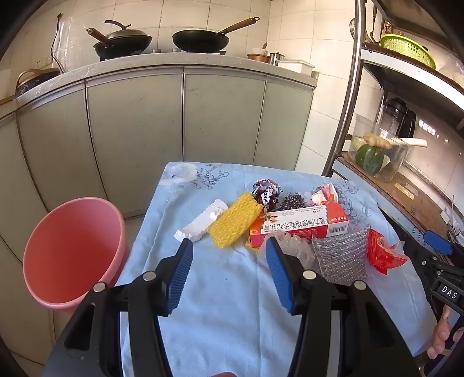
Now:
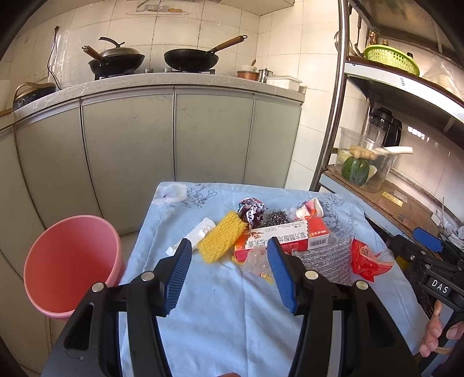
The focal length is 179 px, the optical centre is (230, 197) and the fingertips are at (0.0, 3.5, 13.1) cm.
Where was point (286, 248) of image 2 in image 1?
[304, 235]
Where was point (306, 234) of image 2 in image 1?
[325, 220]
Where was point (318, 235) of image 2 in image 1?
[338, 222]
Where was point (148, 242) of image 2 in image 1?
[154, 226]
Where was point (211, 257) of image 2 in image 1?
[224, 242]
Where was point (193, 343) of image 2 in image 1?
[201, 336]
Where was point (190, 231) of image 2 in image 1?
[201, 214]
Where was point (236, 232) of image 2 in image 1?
[252, 215]
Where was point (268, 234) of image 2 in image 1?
[285, 218]
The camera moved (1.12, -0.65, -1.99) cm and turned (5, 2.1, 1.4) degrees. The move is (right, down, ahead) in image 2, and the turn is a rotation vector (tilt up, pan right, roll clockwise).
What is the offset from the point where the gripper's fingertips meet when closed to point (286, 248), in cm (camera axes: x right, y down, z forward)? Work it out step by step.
Match in image 1: (304, 235)
Lens distortion: too large to triangulate
Depth ~ 22.9 cm
Right of the camera ~ 7.5 cm
Down from the camera ~ 7.0 cm
From the fingertips = (right, down, depth) - fingertips = (7.5, 7.0, 22.9) - (0.0, 3.5, 13.1) = (7.5, 3.5, 9.8) cm
Would closing now pinch that exact spot? no
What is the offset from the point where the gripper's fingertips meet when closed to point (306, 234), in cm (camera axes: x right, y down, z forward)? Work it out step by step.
Match in image 1: (325, 220)
Lens distortion: too large to triangulate
Depth ~ 22.8 cm
Right of the camera ~ 10.4 cm
Down from the camera ~ 5.1 cm
From the fingertips = (right, down, depth) - fingertips = (10.4, 5.1, 22.8) - (0.0, 3.5, 13.1) = (10.4, 1.6, 9.7) cm
Would closing now pinch that exact spot? no
